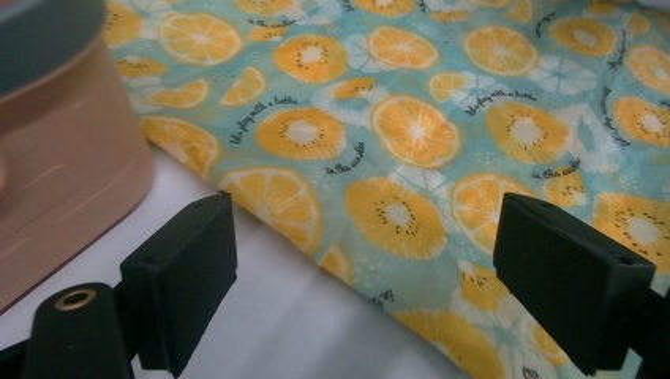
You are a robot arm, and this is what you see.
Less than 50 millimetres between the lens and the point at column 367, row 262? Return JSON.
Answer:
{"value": false}
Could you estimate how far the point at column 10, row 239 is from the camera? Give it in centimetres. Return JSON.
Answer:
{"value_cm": 10.7}
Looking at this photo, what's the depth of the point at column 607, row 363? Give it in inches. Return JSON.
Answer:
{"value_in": 2.5}
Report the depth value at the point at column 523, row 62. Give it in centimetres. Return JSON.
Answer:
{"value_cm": 23.3}
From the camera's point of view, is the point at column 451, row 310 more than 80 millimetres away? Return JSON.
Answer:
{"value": true}
